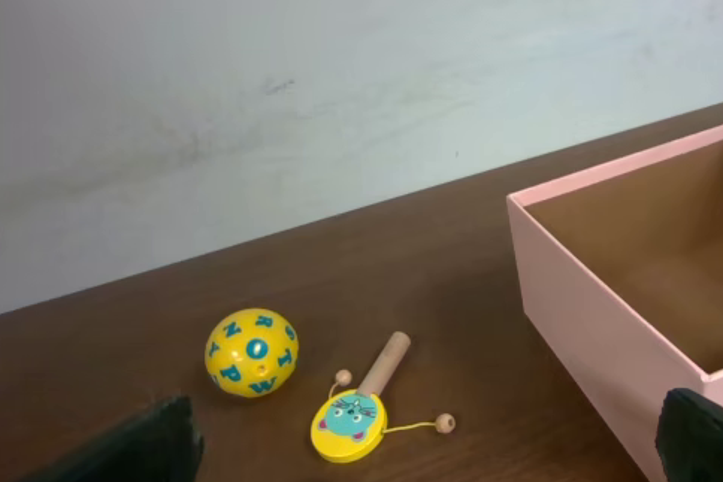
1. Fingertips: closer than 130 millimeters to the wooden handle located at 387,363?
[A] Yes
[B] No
B
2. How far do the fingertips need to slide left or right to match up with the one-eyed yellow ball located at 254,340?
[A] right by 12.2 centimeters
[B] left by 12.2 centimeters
B
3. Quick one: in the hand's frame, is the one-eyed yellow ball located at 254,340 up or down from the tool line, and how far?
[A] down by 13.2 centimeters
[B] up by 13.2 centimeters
A
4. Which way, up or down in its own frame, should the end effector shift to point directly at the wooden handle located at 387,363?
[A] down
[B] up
A
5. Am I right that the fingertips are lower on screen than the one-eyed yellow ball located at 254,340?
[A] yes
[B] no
A
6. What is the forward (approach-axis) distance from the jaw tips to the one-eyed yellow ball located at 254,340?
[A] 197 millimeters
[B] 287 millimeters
A
